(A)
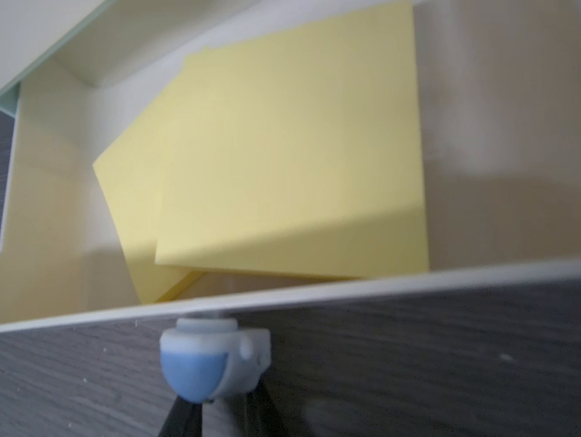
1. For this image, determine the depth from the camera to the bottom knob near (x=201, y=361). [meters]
About 0.063 m.
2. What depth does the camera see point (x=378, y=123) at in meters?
I'd estimate 0.080 m.
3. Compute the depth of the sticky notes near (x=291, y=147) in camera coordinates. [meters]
The camera is 0.085 m from the sticky notes near (x=291, y=147).
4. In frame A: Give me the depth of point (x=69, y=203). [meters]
Close to 0.116 m.
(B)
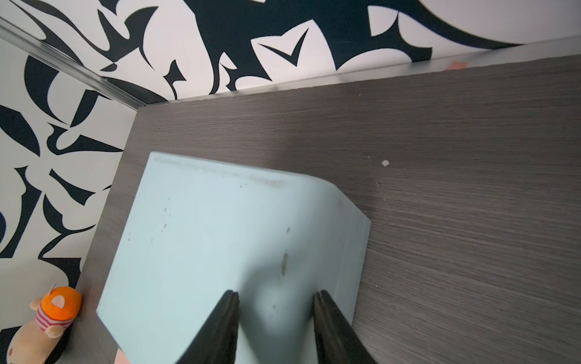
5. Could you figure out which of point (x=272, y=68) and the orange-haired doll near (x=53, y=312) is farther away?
The orange-haired doll near (x=53, y=312) is farther.
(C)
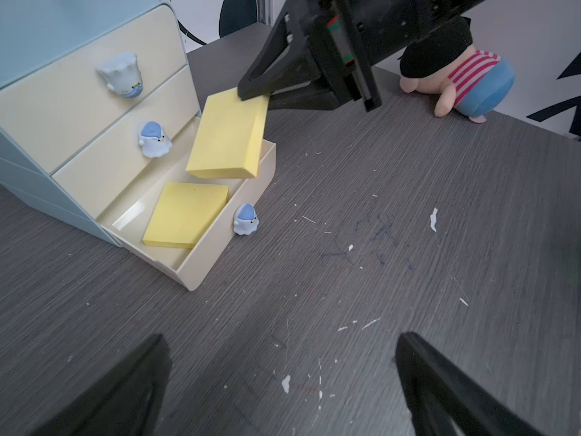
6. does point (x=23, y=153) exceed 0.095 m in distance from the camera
Yes
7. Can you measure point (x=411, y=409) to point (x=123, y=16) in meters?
Best guess: 0.295 m.
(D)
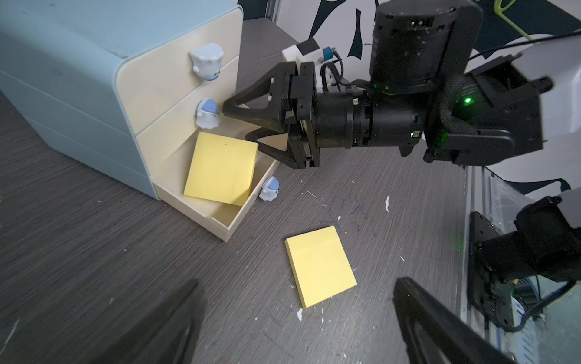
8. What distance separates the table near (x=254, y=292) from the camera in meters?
Its depth is about 0.230 m.
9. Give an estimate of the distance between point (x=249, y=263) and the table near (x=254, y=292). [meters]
Straight line: 0.029 m.
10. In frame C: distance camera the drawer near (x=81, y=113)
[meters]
Estimated at 0.171 m.
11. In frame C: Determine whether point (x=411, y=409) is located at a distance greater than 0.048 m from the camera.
Yes
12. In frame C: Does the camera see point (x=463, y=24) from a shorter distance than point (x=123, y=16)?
No
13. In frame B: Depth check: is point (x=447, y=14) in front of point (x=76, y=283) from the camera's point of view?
Yes
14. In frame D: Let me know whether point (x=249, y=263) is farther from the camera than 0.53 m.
No
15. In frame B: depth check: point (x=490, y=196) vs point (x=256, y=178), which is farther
Point (x=490, y=196) sits farther back.
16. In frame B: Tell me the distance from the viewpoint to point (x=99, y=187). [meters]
About 0.630 m.
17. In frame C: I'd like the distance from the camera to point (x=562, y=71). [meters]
It's about 0.418 m away.
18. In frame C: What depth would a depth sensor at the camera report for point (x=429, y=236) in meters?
I'd estimate 0.294 m.
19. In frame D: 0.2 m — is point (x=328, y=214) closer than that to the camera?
No
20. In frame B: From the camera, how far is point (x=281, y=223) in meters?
About 0.097 m.
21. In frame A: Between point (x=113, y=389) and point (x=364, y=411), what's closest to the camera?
point (x=364, y=411)
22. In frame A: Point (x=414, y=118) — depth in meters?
About 0.079 m.
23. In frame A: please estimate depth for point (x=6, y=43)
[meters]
That's 0.084 m.
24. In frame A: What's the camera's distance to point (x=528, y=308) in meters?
Point (x=528, y=308) sits about 0.088 m away.
